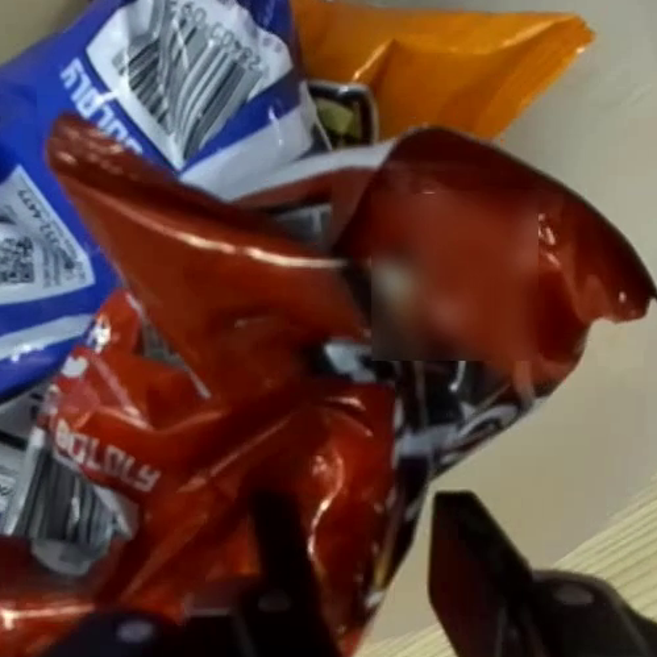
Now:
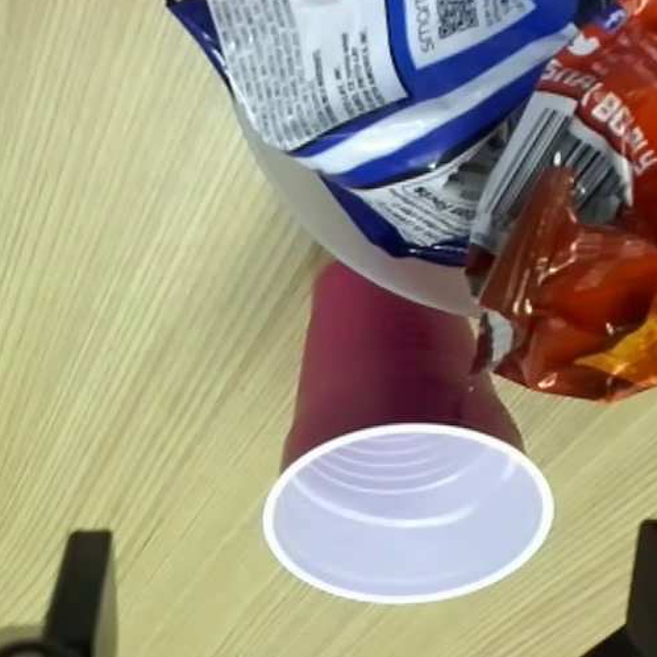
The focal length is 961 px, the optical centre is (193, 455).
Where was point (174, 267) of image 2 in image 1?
out of view
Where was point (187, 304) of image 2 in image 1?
out of view
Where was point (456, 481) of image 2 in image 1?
out of view
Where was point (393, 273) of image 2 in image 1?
out of view
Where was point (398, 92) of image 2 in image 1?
out of view
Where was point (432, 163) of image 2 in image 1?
out of view
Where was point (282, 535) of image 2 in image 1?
out of view
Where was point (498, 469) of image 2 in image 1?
out of view
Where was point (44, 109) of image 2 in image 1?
out of view
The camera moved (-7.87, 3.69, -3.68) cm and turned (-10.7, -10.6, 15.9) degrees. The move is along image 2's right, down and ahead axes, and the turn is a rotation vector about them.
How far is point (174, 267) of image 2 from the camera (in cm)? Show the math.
Same point in image 1: out of view, so can't triangulate
Estimated depth ≈ 39.2 cm
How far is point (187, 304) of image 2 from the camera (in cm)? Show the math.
Same point in image 1: out of view, so can't triangulate
Estimated depth ≈ 40.5 cm
